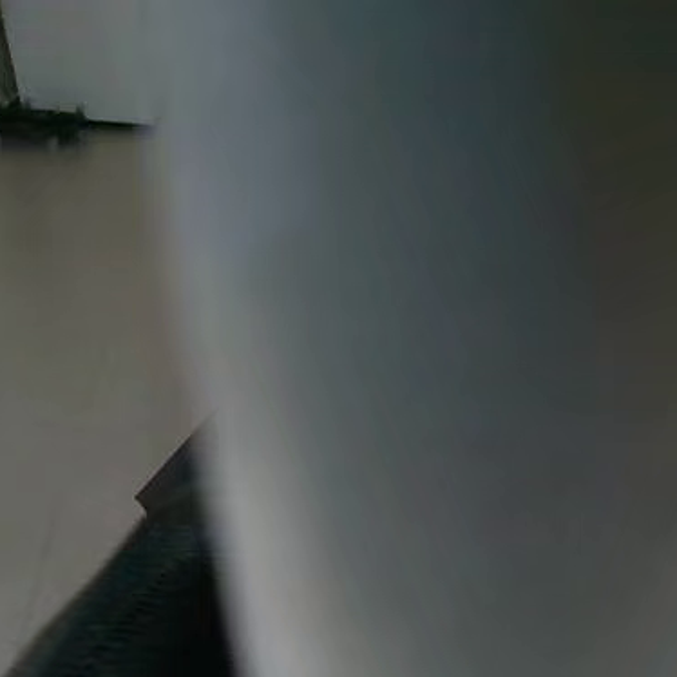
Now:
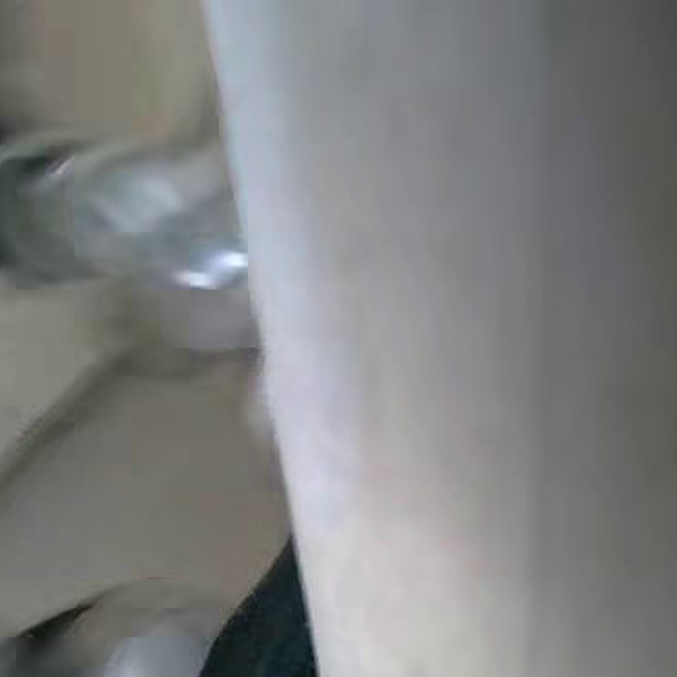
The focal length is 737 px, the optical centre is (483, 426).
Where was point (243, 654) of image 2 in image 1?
on the gripper
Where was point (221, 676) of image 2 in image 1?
on the gripper
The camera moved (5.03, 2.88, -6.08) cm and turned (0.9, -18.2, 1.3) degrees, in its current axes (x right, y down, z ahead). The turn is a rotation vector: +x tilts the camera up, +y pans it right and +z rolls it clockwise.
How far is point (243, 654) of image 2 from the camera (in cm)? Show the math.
Match in image 1: it moves with the camera, so can't triangulate
Depth ~ 6.4 cm
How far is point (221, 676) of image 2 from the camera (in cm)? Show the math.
Match in image 1: it moves with the camera, so can't triangulate
Depth ~ 6.3 cm
